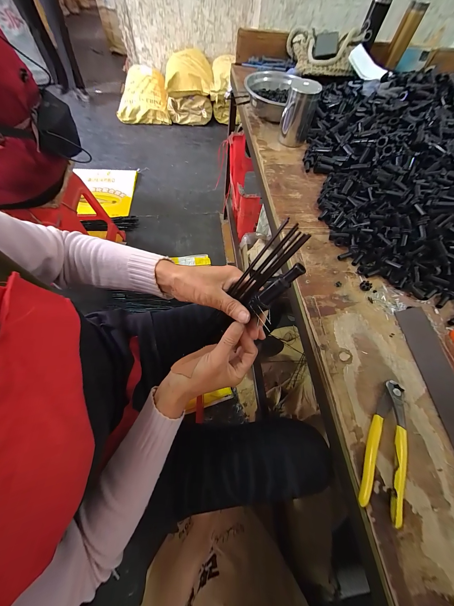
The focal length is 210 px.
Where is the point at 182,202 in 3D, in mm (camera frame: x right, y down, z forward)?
(-318, -725, 1500)

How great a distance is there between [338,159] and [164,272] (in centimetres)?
56.4

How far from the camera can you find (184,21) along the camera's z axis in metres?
1.685

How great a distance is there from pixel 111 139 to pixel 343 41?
174.4 cm

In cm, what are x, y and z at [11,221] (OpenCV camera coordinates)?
(-26.7, -10.2, 25.9)

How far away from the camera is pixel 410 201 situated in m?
0.420

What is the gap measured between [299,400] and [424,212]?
0.763m

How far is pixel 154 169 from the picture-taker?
63.80 inches

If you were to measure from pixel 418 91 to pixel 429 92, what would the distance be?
2.9 centimetres

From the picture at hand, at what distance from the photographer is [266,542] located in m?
0.530

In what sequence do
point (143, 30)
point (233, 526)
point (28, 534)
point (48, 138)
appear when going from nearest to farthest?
point (28, 534) < point (233, 526) < point (48, 138) < point (143, 30)

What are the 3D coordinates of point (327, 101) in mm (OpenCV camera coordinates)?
(323, -647, 672)

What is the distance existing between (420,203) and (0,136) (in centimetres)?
108.9

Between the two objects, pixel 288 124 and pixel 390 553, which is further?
pixel 288 124

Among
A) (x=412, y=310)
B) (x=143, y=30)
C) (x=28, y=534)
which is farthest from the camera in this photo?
(x=143, y=30)

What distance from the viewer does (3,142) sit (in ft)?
1.996

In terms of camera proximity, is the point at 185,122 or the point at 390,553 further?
the point at 185,122

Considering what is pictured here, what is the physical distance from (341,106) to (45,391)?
0.983 metres

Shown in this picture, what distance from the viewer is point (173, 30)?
1727 mm

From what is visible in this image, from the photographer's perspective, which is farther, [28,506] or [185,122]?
[185,122]

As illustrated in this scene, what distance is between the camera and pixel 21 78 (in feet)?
1.974

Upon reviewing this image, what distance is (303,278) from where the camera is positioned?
1.326 feet

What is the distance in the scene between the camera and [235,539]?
0.490 metres
